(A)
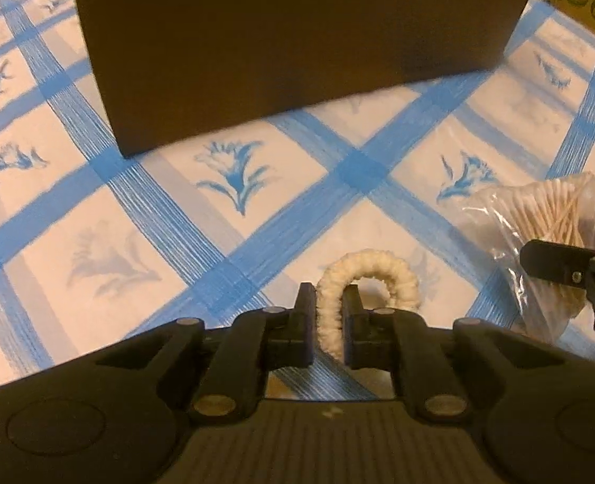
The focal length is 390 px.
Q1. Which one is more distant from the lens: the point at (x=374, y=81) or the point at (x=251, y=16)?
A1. point at (x=374, y=81)

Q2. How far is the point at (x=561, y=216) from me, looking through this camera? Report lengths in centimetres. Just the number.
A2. 17.7

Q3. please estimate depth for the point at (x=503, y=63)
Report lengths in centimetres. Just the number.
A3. 32.4

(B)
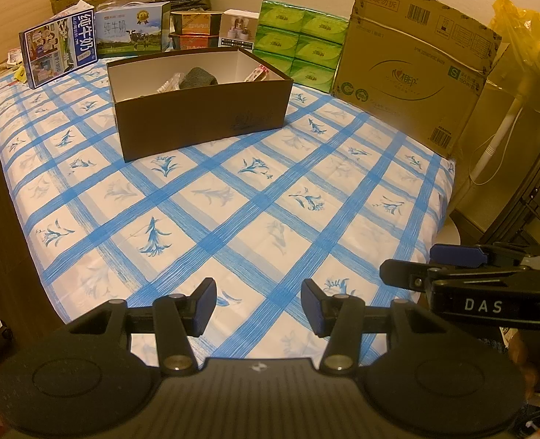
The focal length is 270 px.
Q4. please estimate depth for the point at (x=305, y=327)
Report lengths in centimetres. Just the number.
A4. 30.4

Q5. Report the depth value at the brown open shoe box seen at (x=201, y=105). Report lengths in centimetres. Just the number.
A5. 42.9

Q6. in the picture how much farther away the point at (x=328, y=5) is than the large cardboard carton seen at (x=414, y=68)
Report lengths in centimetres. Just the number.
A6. 43.3

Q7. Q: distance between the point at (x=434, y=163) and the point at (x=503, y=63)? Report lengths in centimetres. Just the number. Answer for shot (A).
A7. 18.1

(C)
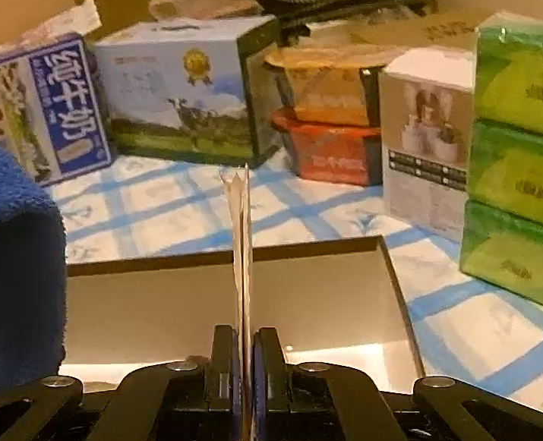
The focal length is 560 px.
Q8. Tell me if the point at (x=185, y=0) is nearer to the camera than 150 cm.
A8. Yes.

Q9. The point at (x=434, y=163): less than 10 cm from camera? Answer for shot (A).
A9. No.

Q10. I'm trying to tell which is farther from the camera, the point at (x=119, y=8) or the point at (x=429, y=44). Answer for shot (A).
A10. point at (x=429, y=44)

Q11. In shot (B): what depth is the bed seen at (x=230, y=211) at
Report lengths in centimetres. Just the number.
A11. 39.8

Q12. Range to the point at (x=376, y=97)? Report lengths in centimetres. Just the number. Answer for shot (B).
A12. 67.8

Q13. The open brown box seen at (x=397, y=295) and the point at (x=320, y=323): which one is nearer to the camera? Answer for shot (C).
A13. open brown box seen at (x=397, y=295)

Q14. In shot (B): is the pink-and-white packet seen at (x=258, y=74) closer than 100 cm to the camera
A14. Yes.

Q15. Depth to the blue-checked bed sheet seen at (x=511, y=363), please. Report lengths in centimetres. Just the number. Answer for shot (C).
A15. 44.4

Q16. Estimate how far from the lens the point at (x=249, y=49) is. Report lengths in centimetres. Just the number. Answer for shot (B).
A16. 76.0

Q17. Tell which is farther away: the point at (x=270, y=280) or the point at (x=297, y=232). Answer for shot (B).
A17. point at (x=297, y=232)

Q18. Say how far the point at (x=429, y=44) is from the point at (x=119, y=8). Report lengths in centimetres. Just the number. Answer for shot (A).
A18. 21.7

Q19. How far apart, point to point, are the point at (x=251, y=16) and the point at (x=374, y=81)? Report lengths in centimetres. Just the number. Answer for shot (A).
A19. 11.9

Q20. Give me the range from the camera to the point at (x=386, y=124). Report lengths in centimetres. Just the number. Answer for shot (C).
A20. 61.4

